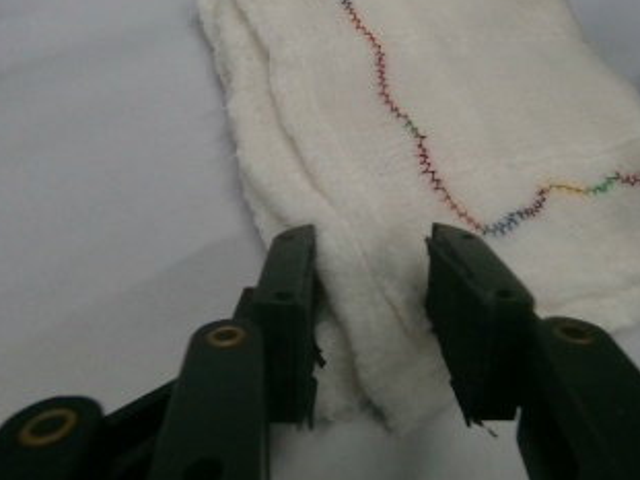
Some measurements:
Tell which is farther away: the folded white cloth at x=509, y=136 or pixel x=636, y=23. pixel x=636, y=23
Give me the range from the camera to pixel x=132, y=178. Use inches. Just the number. 4.6
Which is farther from the spot the photo was taken from, pixel x=23, y=46 or pixel x=317, y=262? pixel x=23, y=46
Work out how far pixel x=62, y=116 is from the camera's viewpoint. Use inches. Just the number. 4.7
How far back from the lens is pixel x=389, y=64? Use inches. Just the number. 5.1
Estimate the distance from the camera to pixel x=151, y=202. Use inches. Just the number. 4.5
How long would a straight line from the folded white cloth at x=509, y=136 to pixel x=317, y=262 be? Use inches. Just the number. 2.9
